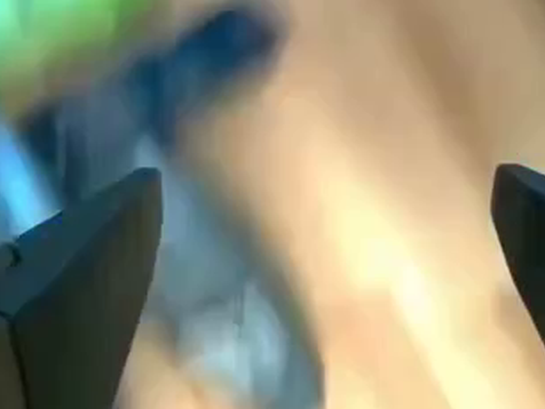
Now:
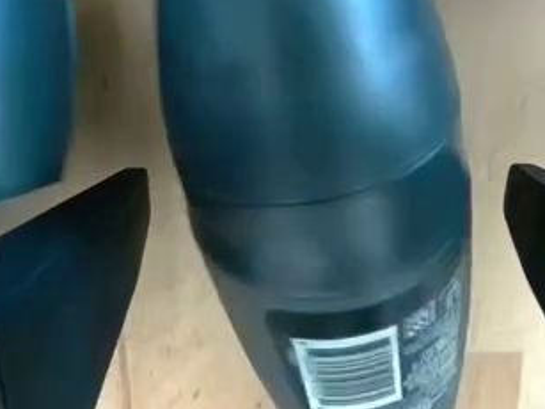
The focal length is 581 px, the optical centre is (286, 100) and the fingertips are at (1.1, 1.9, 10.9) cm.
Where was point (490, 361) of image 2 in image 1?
[369, 314]
